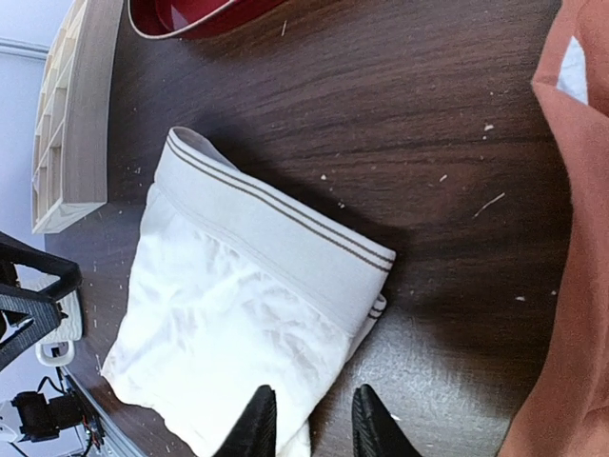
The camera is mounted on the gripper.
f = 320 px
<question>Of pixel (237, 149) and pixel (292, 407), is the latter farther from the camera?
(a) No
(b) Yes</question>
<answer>(a) No</answer>
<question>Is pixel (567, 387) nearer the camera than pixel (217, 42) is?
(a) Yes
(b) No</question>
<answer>(a) Yes</answer>
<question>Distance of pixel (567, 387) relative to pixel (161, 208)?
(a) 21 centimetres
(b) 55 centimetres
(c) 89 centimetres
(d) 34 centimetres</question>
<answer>(a) 21 centimetres</answer>
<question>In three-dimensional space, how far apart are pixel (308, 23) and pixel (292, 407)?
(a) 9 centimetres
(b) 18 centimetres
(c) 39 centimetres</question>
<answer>(b) 18 centimetres</answer>
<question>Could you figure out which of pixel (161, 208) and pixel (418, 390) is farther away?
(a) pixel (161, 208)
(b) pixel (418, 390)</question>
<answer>(a) pixel (161, 208)</answer>
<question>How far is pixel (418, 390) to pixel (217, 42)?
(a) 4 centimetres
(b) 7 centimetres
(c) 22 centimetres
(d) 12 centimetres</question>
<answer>(c) 22 centimetres</answer>
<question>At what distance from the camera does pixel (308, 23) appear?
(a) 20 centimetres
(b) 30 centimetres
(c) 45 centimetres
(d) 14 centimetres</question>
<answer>(d) 14 centimetres</answer>
